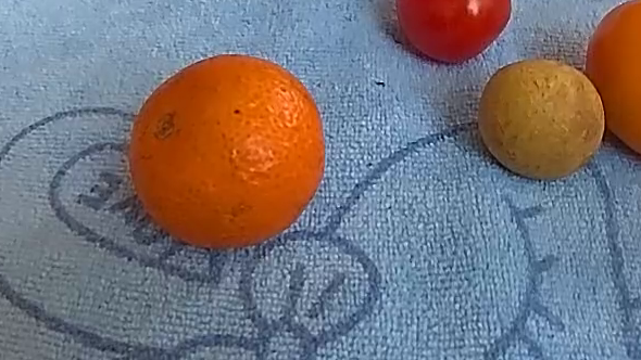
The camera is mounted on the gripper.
The physical width of the tan round fruit at pixel x=542, y=117 comes out to 0.03 meters.
